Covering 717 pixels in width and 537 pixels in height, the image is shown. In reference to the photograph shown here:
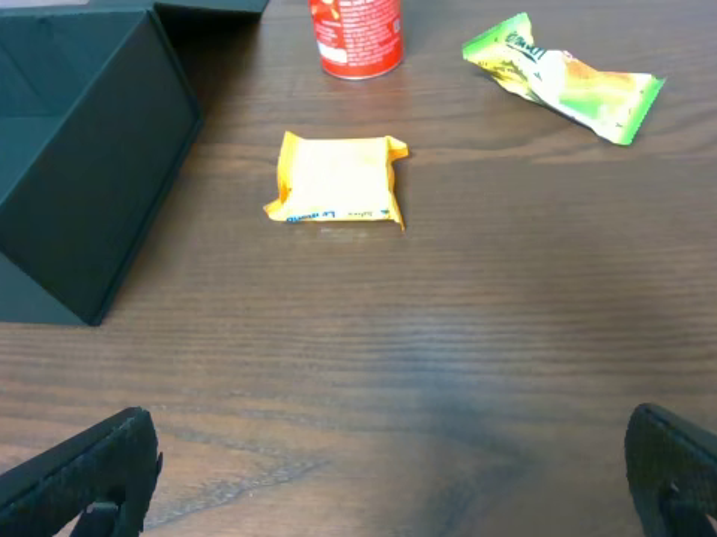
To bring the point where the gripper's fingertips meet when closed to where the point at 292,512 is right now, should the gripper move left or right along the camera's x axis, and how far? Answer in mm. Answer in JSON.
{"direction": "left", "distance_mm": 31}

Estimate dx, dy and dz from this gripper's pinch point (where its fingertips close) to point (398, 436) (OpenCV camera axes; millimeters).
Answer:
(12, 38, 112)

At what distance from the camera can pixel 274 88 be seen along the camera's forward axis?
376 mm

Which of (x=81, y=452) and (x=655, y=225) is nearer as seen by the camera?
(x=81, y=452)

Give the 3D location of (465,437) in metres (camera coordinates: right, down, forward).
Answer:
(0.045, 0.072, 0.203)

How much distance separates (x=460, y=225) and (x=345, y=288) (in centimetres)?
7.5

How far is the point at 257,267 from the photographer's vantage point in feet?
0.895

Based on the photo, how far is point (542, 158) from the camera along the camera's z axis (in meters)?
0.295

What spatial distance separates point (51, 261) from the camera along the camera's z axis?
233 mm

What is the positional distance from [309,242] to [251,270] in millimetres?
36

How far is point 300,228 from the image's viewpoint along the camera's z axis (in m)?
0.286

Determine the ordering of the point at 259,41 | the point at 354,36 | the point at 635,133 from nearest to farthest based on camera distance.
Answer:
the point at 635,133
the point at 354,36
the point at 259,41

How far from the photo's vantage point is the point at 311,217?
0.280 meters

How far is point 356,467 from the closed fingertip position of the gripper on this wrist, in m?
0.118

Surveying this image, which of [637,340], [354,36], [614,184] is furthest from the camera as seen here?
[354,36]

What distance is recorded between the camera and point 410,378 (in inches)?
8.74

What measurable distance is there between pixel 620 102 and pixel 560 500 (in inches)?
9.31

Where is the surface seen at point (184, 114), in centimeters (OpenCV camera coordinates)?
(-12.0, -10.7, 34.0)

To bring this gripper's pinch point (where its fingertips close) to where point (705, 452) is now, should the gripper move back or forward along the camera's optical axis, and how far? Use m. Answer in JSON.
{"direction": "back", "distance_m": 0.025}

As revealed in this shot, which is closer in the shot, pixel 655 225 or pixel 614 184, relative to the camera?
pixel 655 225

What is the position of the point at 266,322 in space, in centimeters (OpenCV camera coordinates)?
(-4.7, 2.8, 25.0)

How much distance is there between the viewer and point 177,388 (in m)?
0.235

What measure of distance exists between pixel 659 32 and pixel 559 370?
308 millimetres

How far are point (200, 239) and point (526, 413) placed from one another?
0.665 ft

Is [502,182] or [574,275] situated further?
[502,182]

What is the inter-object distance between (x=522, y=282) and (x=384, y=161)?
4.04 inches

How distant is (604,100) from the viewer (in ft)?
0.960
